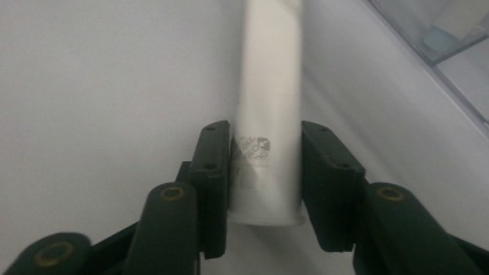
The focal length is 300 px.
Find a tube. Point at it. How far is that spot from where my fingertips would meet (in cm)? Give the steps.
Where the fingertips would meet: at (256, 144), depth ≈ 11.2 cm
Tube: at (268, 119), depth ≈ 7.9 cm
Ahead = object depth − fingertip depth = 7.9 − 11.2 = -3.3 cm
Right of the fingertips ≈ 0.1 cm
Down from the fingertips ≈ -0.9 cm
Distance = √(ahead² + right² + down²) = √((-3.3)² + 0.1² + (-0.9)²) = 3.4 cm
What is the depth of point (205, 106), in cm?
11.5
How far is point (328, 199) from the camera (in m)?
0.069
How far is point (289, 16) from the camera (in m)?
0.086
